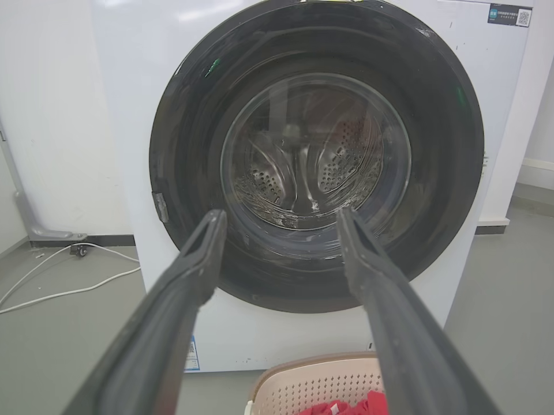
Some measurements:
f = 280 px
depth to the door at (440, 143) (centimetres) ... 40
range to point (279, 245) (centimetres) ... 52
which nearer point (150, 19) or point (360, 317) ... point (150, 19)
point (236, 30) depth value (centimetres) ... 33
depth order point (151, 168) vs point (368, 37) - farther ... point (151, 168)
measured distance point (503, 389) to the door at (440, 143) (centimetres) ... 61
